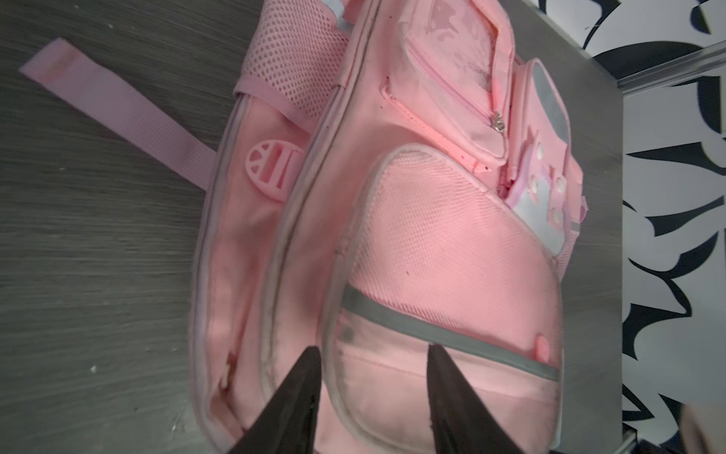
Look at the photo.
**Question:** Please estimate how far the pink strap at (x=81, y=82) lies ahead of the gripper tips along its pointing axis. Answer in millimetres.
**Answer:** Estimated 103 millimetres.

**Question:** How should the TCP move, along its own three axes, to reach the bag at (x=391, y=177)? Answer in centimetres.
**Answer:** It's 1.3 centimetres to the right, 4.7 centimetres up and 6.5 centimetres forward.

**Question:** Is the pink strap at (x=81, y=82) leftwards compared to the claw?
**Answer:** Yes.

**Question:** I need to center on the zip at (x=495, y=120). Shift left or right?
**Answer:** Going by the photo, right.

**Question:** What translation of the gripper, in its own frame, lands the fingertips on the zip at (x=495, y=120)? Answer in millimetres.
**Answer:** The fingertips will meet the zip at (x=495, y=120) after a gripper-frame move of 96 millimetres to the right, 64 millimetres up and 138 millimetres forward.

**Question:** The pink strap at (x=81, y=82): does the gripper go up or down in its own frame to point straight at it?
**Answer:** It's up.

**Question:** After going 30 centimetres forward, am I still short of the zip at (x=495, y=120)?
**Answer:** No.

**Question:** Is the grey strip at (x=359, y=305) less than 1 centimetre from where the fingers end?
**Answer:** No.

